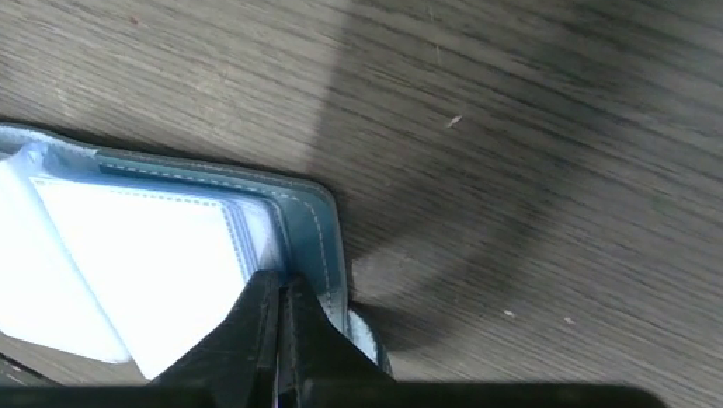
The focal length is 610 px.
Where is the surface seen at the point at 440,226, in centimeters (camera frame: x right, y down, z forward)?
(1.5, 0.4, 12.1)

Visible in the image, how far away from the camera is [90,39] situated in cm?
11.5

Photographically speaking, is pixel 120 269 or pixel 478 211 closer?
pixel 478 211

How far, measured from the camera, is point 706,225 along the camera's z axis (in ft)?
0.33

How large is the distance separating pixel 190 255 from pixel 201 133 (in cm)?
3.5

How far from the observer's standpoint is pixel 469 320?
0.459 ft

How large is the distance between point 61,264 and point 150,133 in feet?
0.22

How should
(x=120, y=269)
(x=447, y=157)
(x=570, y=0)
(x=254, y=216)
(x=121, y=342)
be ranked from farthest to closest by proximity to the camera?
(x=121, y=342) > (x=120, y=269) > (x=254, y=216) > (x=447, y=157) > (x=570, y=0)

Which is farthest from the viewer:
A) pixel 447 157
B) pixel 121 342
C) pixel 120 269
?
pixel 121 342

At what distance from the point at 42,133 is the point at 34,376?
22.8 centimetres

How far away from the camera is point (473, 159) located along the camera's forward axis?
0.348 ft

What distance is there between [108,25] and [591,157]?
0.09 meters

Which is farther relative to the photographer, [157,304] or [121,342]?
[121,342]

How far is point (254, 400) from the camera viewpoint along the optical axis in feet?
0.23

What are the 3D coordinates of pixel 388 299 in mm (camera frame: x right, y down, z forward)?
(6, 23, 145)

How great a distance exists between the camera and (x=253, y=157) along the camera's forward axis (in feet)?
0.41

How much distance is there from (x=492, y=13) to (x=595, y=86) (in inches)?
0.71

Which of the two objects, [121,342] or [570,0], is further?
[121,342]

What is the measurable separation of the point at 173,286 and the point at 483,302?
79mm

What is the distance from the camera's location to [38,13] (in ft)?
0.38

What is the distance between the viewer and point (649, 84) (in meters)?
0.09

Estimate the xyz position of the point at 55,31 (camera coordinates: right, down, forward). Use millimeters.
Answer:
(-62, -35, 117)

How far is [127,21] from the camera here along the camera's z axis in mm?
109
